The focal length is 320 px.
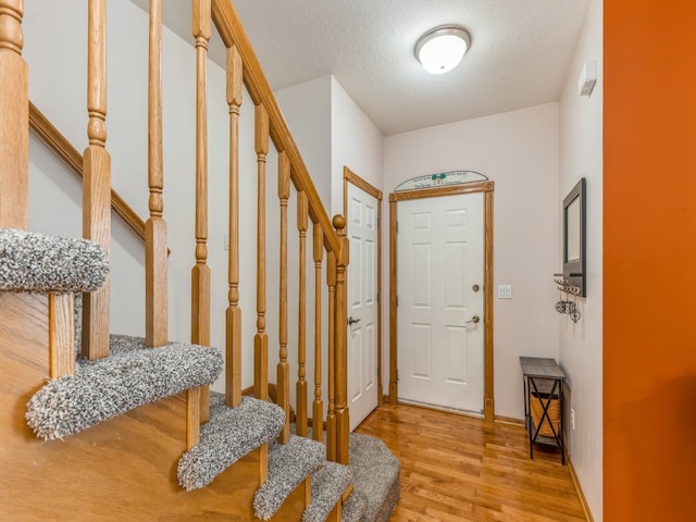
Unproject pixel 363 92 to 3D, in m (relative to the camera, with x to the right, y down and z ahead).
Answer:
(0.13, -1.36, 2.62)

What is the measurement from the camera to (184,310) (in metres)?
1.94

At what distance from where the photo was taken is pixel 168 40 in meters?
1.91

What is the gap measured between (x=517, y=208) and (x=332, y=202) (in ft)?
5.51

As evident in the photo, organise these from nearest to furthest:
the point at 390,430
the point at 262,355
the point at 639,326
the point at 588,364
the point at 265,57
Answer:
the point at 262,355
the point at 639,326
the point at 588,364
the point at 265,57
the point at 390,430

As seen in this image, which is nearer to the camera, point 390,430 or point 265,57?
point 265,57

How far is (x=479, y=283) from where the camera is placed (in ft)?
9.75

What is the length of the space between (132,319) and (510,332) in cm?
283

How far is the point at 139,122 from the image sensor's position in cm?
175

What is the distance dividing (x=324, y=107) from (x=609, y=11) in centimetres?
166

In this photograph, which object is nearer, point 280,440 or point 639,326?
point 280,440

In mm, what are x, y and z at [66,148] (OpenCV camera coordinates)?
(-1183, -474, 1360)

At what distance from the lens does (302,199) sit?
1294 millimetres

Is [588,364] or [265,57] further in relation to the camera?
[265,57]

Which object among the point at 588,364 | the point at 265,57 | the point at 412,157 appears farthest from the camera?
the point at 412,157

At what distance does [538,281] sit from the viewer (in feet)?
9.09

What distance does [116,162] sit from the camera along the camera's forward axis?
5.44ft

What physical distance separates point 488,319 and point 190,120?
9.18 feet

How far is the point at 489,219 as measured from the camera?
2.92 metres

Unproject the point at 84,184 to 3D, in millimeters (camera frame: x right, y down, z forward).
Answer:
(-493, -143, 604)

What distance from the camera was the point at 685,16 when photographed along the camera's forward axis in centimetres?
139

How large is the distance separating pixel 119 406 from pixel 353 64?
2384 millimetres

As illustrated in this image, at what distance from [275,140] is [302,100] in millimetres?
1552
